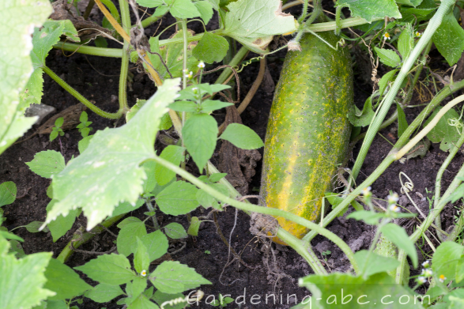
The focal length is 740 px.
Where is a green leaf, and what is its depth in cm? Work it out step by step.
Location: (112, 164)
Edges: (49, 221), (177, 81)
Size in pixels = √((177 - 49)² + (221 - 81)²) = 190 px
Real size ≈ 13.3 cm
Distance from the camera = focal length · real size / size in pixels = 740 · 13.3 / 190 = 51.8 cm
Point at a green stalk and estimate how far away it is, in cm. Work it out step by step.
Location: (261, 209)
Edges: (150, 159), (357, 263)
Size in pixels = √((357 - 150)² + (263 - 159)²) = 232 px
Real size ≈ 16.8 cm
Distance from the camera = focal length · real size / size in pixels = 740 · 16.8 / 232 = 53.6 cm
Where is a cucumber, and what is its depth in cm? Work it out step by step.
Location: (307, 130)
Edges: (284, 243), (326, 32)
Size in pixels = √((326 - 284)² + (243 - 32)²) = 215 px
Real size ≈ 21.4 cm
Distance from the camera = focal length · real size / size in pixels = 740 · 21.4 / 215 = 73.7 cm
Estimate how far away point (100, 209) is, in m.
0.493
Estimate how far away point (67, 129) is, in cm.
80.9
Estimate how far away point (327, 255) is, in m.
0.711
